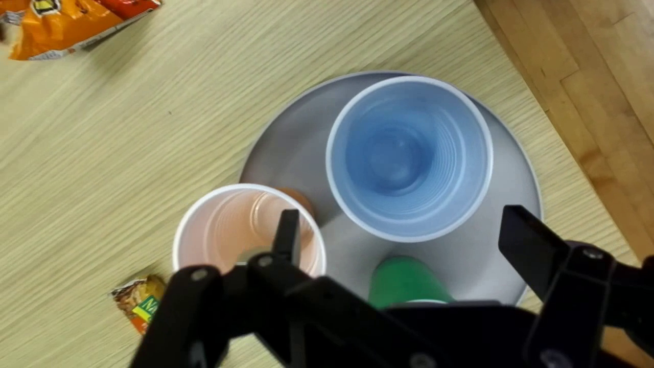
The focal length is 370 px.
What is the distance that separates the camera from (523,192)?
1.063ft

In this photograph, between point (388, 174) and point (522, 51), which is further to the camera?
point (522, 51)

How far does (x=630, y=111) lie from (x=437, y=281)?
98.9 cm

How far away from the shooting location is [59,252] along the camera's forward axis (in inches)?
14.71

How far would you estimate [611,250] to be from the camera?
0.328 metres

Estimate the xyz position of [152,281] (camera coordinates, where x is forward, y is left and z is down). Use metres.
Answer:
(0.357, 0.168, 0.093)

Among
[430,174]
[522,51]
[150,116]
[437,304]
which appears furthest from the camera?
[522,51]

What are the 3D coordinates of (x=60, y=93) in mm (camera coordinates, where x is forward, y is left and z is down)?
(353, 253, -85)

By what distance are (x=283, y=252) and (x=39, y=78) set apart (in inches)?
14.34

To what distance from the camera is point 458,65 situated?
321 millimetres

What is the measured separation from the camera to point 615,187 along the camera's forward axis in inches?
38.63

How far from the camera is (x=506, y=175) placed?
12.78 inches

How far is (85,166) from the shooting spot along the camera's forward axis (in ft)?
1.182

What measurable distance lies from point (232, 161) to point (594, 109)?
3.258 ft

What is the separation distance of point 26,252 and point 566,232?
1.689 ft

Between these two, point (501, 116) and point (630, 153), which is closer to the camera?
point (501, 116)

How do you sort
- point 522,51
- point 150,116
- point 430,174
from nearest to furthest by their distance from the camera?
point 430,174 → point 150,116 → point 522,51

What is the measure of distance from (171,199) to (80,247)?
0.108 metres

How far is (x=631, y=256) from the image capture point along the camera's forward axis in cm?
32.8

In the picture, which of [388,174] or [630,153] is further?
[630,153]

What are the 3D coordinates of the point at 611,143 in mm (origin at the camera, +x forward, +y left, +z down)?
(964, -724, -103)

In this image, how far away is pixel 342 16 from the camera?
323mm

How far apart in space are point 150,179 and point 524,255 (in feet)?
1.071
